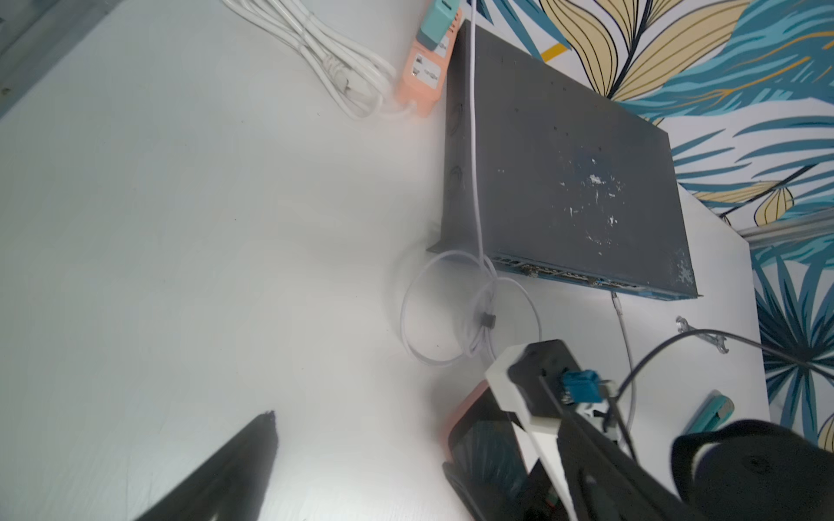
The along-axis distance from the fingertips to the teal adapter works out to 32.6 centimetres.
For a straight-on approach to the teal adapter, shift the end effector 2.4 centimetres right and 16.3 centimetres up.
